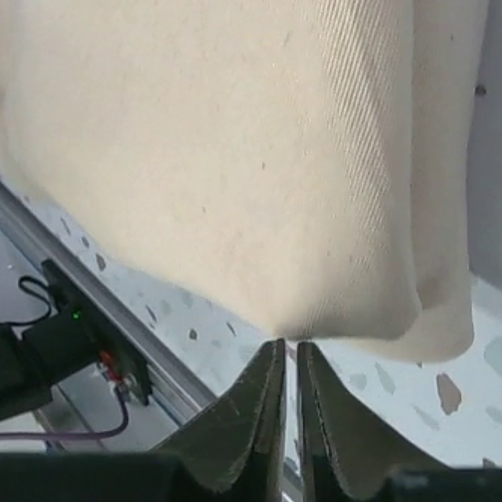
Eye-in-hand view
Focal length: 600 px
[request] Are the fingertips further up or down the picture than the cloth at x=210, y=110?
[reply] down
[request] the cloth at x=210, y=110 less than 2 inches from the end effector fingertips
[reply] no
